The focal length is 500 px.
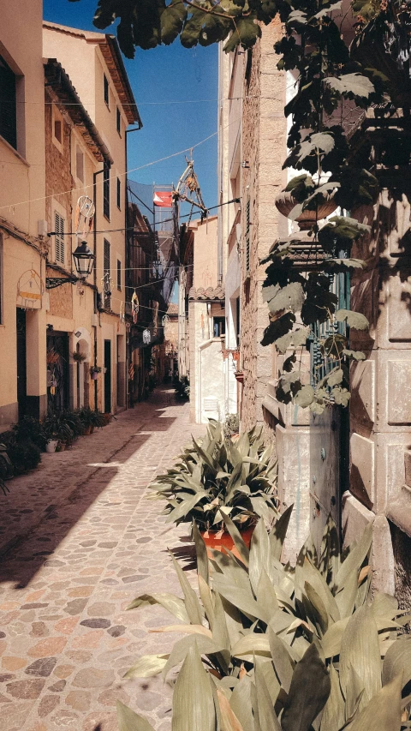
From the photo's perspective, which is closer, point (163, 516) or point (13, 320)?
point (163, 516)

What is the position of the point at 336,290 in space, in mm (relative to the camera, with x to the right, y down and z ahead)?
(914, -524, 3459)

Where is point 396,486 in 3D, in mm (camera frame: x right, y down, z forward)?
(966, 612, 2523)

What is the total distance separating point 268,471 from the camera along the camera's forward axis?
514cm

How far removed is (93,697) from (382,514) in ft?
6.81

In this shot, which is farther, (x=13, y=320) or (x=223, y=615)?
(x=13, y=320)

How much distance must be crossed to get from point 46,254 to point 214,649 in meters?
10.6

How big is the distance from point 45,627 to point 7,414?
20.8ft

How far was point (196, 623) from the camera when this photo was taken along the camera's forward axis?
2590 mm

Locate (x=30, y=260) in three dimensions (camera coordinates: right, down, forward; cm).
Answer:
(-371, -223, 1053)

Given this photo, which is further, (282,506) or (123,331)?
(123,331)

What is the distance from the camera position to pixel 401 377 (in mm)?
2477

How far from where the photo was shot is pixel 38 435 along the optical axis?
10.5 m

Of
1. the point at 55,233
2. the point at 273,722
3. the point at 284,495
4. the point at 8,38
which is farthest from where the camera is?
the point at 55,233

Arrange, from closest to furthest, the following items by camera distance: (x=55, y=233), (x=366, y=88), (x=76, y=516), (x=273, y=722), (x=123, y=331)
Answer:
1. (x=273, y=722)
2. (x=366, y=88)
3. (x=76, y=516)
4. (x=55, y=233)
5. (x=123, y=331)

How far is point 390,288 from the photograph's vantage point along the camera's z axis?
2461 mm

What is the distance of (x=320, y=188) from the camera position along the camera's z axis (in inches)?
86.9

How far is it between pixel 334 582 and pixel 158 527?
3987 millimetres

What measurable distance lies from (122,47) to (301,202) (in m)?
1.02

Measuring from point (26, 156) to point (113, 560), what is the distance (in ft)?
28.3

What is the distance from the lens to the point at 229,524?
315 cm

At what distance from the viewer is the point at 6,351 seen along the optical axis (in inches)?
368

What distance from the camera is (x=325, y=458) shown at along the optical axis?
3.85 m
